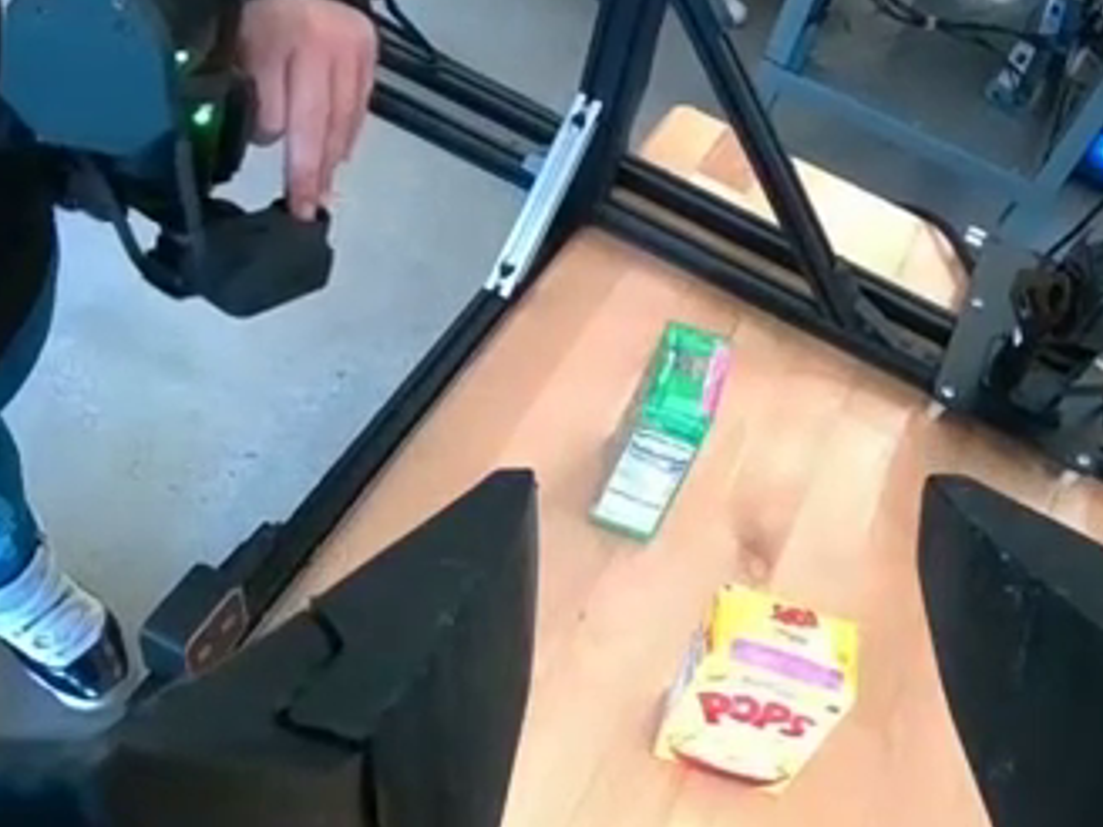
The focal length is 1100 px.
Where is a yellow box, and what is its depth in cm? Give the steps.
Pixel: (765, 684)
Opposite edges: (683, 666), (843, 719)
Size in pixels = √((843 - 683)² + (719 - 666)²) = 169 px
True size ≈ 8.0 cm
Depth = focal length × true size / size in pixels = 1100 × 8.0 / 169 = 52.1 cm
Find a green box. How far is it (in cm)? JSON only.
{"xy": [667, 421], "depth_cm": 59.1}
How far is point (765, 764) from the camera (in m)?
0.566
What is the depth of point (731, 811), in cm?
58.0
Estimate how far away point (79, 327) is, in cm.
167.8
